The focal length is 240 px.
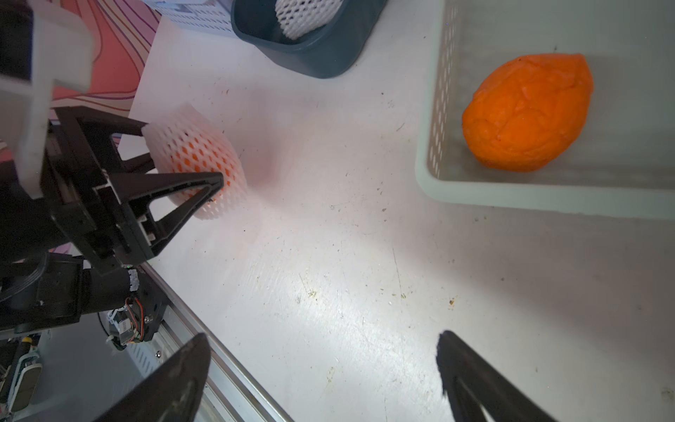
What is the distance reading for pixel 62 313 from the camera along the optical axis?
313mm

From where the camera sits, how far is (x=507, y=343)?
0.17m

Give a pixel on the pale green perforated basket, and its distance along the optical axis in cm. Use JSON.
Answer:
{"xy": [438, 109], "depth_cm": 15.7}

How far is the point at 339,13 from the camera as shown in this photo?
0.20 m

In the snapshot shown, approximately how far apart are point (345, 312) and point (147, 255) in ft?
0.57

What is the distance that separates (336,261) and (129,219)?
0.17m

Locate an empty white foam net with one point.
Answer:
[303,14]

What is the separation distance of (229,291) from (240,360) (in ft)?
0.25

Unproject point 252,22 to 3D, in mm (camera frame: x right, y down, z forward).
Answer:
(-91, -219, 296)

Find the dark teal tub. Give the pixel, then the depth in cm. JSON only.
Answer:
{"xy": [321, 58], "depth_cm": 23.8}

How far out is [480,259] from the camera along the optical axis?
19.0 centimetres

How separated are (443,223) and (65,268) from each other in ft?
1.56

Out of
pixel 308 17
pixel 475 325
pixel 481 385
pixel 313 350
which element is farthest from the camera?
pixel 308 17

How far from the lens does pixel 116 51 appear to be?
0.52 metres

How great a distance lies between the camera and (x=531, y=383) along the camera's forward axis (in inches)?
6.53

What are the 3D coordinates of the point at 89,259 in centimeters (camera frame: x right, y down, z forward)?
(-15.6, 3.0, 15.6)

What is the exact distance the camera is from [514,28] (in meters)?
0.20

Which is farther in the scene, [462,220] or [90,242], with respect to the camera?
[462,220]

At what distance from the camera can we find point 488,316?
0.18 metres

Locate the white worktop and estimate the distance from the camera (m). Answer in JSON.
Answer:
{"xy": [329, 237], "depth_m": 0.253}

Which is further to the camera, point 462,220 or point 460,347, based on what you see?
point 462,220
